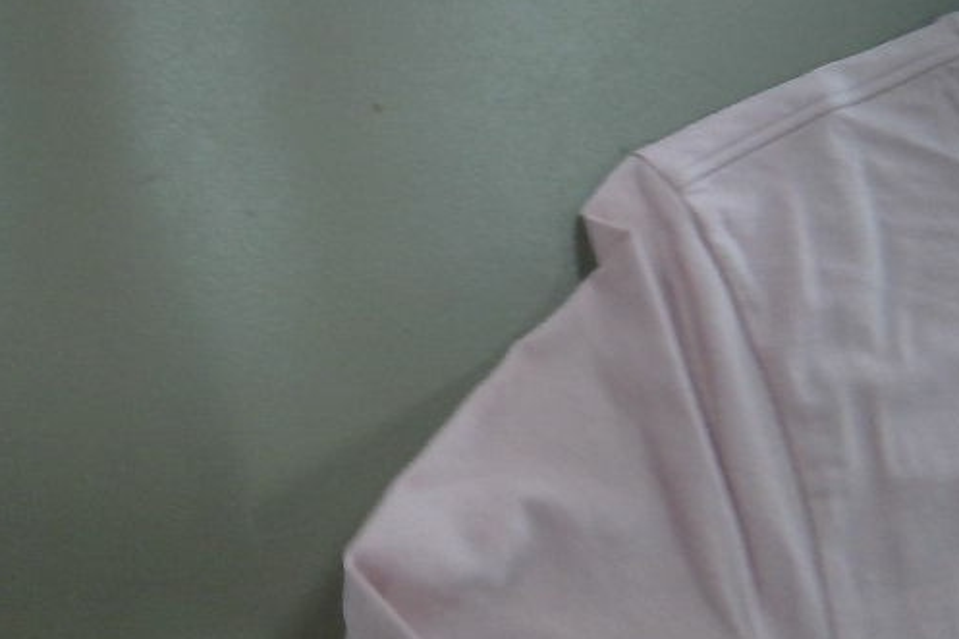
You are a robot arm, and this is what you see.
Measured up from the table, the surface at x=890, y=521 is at 0 centimeters.
